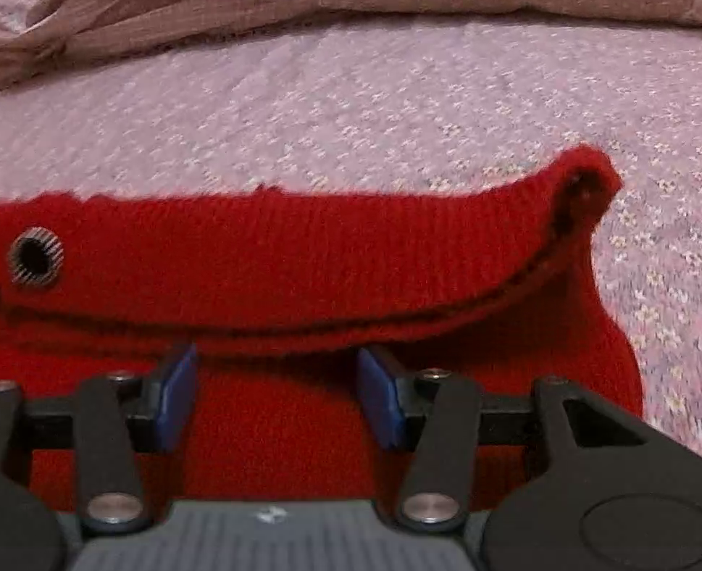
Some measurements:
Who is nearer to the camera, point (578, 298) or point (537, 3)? Point (578, 298)
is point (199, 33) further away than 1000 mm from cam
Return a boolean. False
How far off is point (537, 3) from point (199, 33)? 369 mm
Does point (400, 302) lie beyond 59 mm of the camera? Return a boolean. True
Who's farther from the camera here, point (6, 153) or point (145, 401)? Point (6, 153)
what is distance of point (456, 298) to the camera 140 mm
